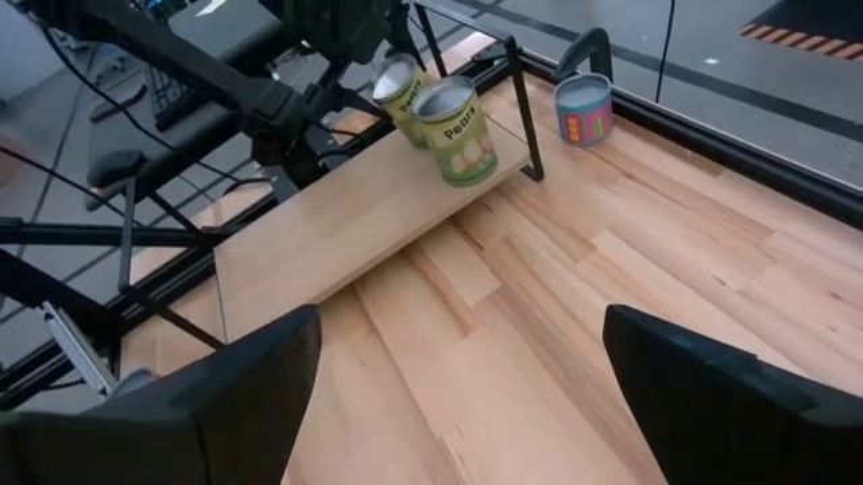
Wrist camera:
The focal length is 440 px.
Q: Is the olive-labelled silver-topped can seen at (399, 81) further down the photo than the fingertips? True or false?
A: false
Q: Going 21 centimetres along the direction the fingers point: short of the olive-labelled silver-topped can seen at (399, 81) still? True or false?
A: true
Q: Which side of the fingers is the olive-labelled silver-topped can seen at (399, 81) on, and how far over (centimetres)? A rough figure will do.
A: left: 4 centimetres
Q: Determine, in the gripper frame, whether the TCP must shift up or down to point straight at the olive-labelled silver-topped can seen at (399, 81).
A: up
